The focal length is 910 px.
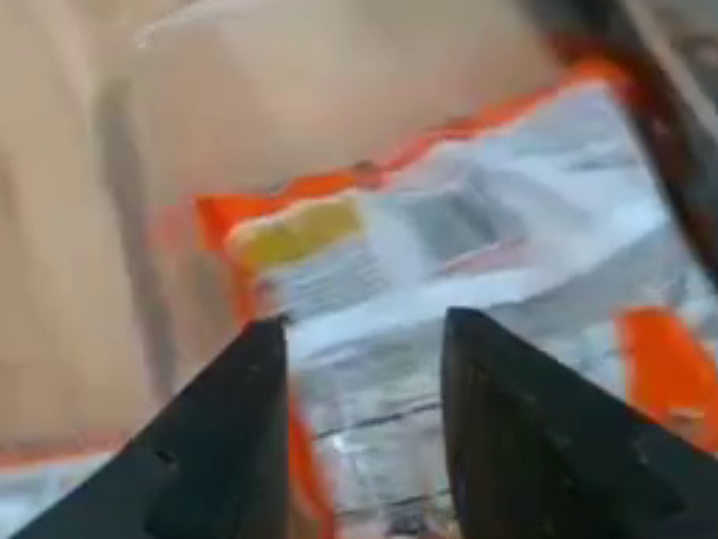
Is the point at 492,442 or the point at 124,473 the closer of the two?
the point at 124,473

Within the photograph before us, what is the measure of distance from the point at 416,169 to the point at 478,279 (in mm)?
39

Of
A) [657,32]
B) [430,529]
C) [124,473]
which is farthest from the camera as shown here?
[657,32]

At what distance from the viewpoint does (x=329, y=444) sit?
0.246 metres

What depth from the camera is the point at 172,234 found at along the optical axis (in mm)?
292

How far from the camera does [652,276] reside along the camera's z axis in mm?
253

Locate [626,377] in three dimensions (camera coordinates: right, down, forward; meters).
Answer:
(0.070, 0.028, 0.251)

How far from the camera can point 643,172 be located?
255mm

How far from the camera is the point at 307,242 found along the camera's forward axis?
0.264 m

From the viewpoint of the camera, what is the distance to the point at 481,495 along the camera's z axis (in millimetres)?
93

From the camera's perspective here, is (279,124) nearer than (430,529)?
No

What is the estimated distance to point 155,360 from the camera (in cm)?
28.0

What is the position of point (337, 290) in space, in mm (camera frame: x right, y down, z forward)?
(-7, 6, 259)

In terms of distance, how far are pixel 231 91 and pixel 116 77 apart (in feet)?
0.137

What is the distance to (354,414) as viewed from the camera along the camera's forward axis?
0.248 m

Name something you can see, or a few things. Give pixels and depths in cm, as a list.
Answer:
- orange-red noodle packet (464, 259): 26.0 cm

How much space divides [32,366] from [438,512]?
13.2cm

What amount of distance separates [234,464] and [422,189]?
0.671 feet
